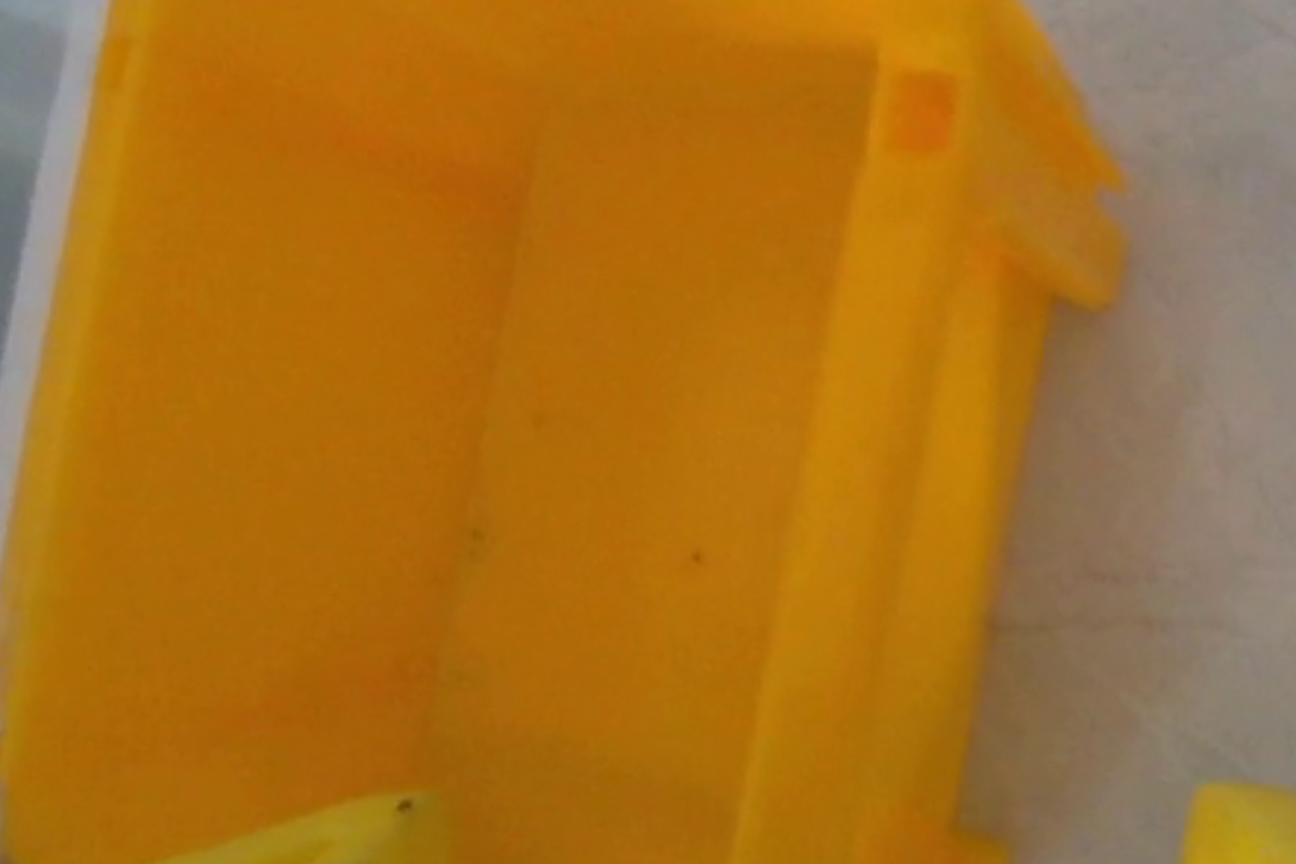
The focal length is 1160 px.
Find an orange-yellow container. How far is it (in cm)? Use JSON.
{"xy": [595, 171], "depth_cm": 20.8}
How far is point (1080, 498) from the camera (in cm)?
16.8
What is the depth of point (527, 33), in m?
0.179
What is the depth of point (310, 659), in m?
0.186
